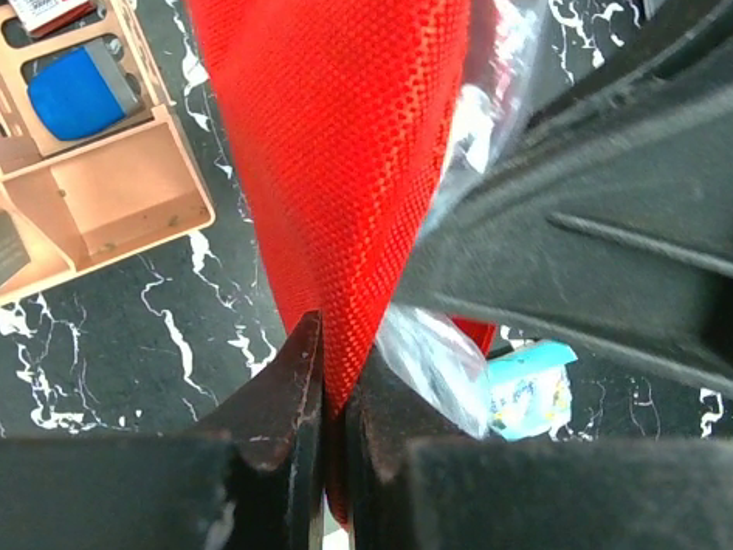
What distance is there between pixel (718,423) and pixel (541,335) in centimeters?
The 3D distance between pixel (718,423) and pixel (541,335) comes to 50.0 centimeters.
Is pixel (113,115) further away from the camera than pixel (555,13)? (yes/no)
no
How far away from the viewer does pixel (523,267) sit in centimeters?
The range from the camera to pixel (523,267) is 11.6 centimeters.
Between pixel (540,380) and pixel (541,335), which is further from where the shot was taken?
Of pixel (541,335) and pixel (540,380), the one sitting further away is pixel (540,380).
